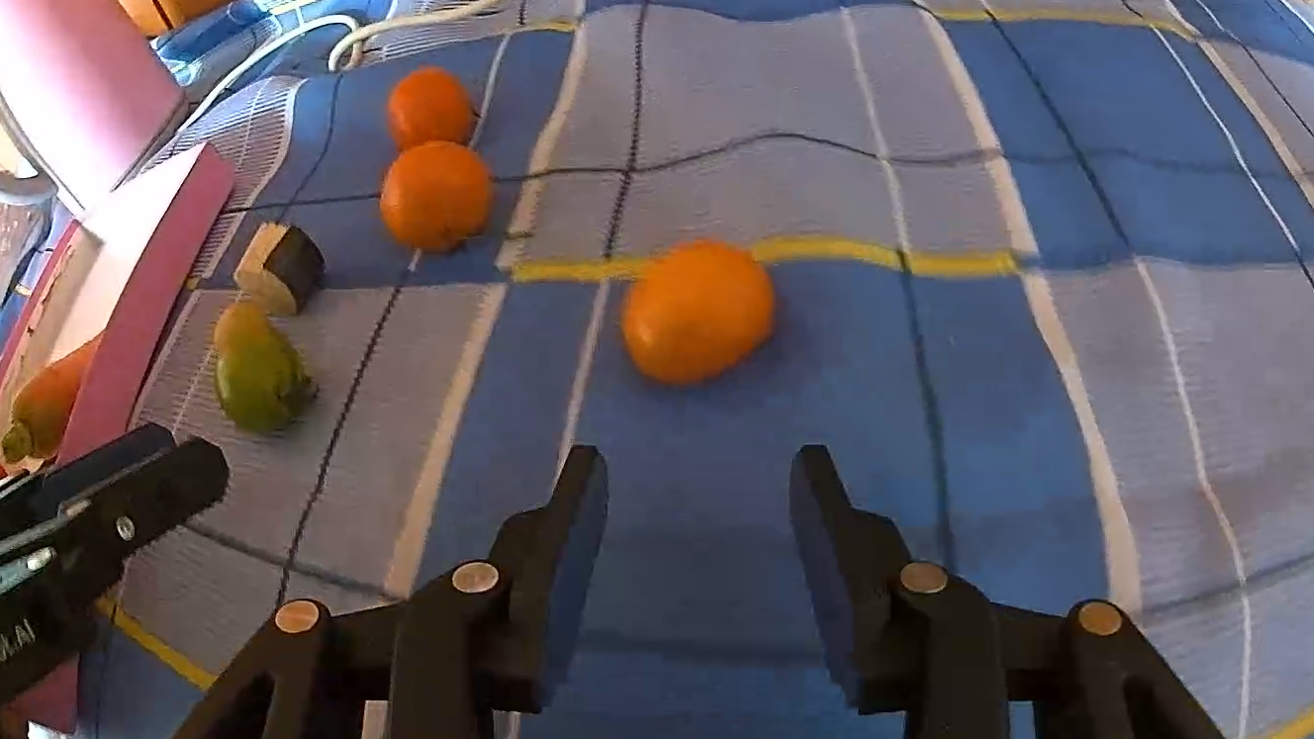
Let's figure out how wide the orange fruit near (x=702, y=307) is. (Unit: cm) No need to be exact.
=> 4
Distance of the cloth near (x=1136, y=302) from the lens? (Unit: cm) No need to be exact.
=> 15
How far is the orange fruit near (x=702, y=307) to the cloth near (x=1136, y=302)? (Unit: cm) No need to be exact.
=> 13
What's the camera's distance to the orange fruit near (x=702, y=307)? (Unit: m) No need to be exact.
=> 0.14
